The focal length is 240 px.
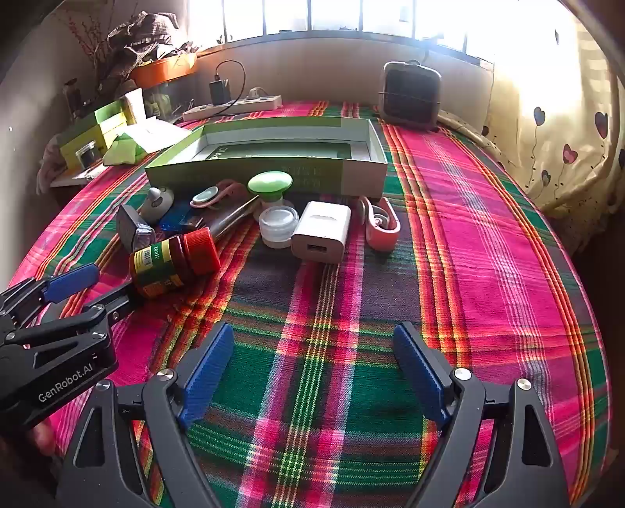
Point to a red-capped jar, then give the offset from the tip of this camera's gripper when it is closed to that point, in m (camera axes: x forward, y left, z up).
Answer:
(172, 258), offset (-0.006, 0.082, 0.039)

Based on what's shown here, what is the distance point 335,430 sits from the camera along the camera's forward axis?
8.8cm

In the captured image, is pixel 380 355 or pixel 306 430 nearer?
pixel 306 430

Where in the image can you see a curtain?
(566,136)

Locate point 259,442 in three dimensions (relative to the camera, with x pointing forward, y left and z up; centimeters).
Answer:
(8.3, 2.3, -8.1)

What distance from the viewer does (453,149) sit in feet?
1.07

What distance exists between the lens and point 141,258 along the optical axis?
0.12 meters

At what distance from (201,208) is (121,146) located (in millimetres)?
308

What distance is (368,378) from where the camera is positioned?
0.10 metres

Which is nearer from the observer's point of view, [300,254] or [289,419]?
[289,419]

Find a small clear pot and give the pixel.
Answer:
(278, 224)

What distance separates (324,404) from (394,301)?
0.233 ft

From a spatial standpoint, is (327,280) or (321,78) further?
(321,78)

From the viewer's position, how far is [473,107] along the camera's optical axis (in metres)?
0.43

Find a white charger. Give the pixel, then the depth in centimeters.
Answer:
[322,232], 14.5 centimeters

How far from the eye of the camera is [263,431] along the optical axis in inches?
3.44

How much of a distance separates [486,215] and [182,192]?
0.31m

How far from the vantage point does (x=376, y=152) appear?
223 mm

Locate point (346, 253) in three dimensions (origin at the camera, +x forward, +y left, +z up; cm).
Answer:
(16.1, -2.4, 0.6)

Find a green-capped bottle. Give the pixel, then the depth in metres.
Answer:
(270, 184), 0.167 metres

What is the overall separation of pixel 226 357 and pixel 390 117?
0.47 m

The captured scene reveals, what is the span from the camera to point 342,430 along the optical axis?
8.8 centimetres
